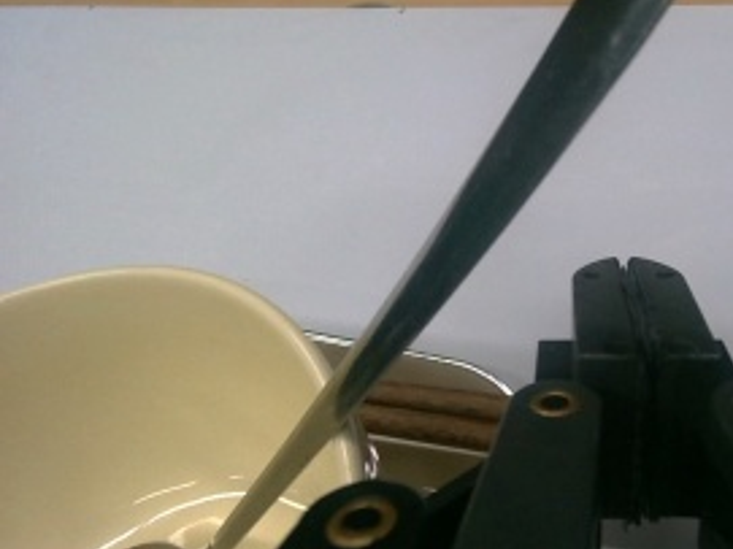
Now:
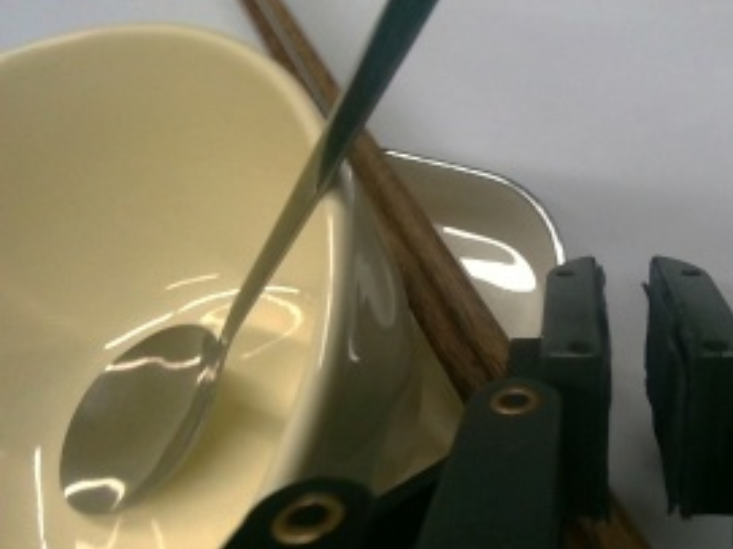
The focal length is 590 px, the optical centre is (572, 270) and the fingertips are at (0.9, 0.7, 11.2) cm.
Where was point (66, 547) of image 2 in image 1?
out of view
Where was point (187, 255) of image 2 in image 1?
[161, 466]
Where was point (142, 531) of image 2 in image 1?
out of view
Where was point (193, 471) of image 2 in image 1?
out of view
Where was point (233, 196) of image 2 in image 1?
[214, 407]
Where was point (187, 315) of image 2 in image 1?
[154, 530]
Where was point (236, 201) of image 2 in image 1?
[217, 411]
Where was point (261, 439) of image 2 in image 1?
out of view
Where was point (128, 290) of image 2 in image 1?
[92, 509]
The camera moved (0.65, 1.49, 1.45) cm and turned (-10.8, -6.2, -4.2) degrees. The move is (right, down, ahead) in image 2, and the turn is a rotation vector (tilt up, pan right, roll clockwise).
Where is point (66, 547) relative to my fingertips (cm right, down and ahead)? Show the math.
Same point in image 1: out of view, so can't triangulate
Depth by eye ≈ 11.9 cm
Right of the camera = (x - centre x) * depth / focal length = (66 - 572) * 11.9 / 590 = -10.2 cm
Down from the camera = (y - centre y) * depth / focal length = (547 - 270) * 11.9 / 590 = 5.6 cm
From the fingertips = (right, down, depth) - fingertips = (-10.2, 5.6, 11.9) - (0.9, 0.7, 11.2) = (-11.1, 4.9, 0.7) cm
Between the fingers? no
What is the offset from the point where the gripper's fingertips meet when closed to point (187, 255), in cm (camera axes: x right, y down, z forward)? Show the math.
Same point in image 1: (161, 466)
Lens distortion: small
With the camera's turn undone = (161, 466) rotated by (10.8, 6.2, 4.2) degrees = (254, 315)
Shift in x = 254 - 187 = 67 px
Pixels from centre = 254 - 572 = -318 px
Depth = (focal length * move right - pixels from centre * move ahead) / shift = (590 * 0.65 - (-318) * 1.45) / 67 = (383.5 - (-461.1)) / 67 = 844.6 / 67 = 12.6 cm
Right of the camera = (x - centre x) * depth / focal length = (187 - 572) * 12.6 / 590 = -8.2 cm
Down from the camera = (y - centre y) * depth / focal length = (255 - 270) * 12.6 / 590 = -0.3 cm
From the fingertips = (right, down, depth) - fingertips = (-8.2, -0.3, 12.6) - (0.9, 0.7, 11.2) = (-9.1, -1.0, 1.4) cm
Between the fingers? no
